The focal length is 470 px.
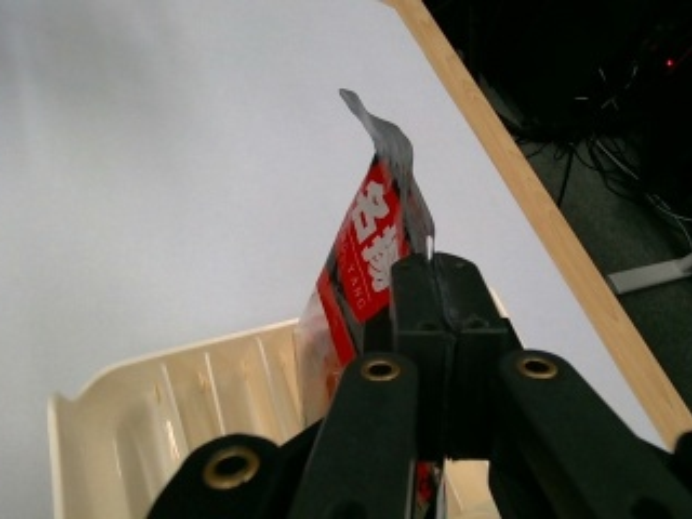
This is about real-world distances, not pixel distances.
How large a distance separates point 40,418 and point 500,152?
0.475 m

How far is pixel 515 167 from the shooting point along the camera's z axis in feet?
1.707

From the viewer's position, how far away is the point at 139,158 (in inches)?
14.83

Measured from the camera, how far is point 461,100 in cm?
55.5

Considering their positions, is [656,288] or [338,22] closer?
[338,22]

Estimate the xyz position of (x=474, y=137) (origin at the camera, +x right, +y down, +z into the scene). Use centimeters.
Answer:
(14.3, -13.6, 51.0)

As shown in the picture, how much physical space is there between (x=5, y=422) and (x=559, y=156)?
5.876 feet

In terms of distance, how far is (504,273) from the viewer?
0.419 m

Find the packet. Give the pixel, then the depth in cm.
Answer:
[370,254], 14.3 cm

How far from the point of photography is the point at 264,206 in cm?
38.5

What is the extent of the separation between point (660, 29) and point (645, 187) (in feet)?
1.832

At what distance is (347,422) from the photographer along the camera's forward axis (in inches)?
2.37

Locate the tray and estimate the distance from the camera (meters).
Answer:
(104, 422), 0.266 meters

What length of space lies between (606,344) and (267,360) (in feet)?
1.072

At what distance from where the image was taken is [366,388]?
6.7cm

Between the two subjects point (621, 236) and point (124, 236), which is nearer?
point (124, 236)

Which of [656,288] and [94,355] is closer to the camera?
[94,355]

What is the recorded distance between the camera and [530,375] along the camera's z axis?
67mm

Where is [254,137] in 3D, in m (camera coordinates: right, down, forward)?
(-0.079, -0.107, 0.420)
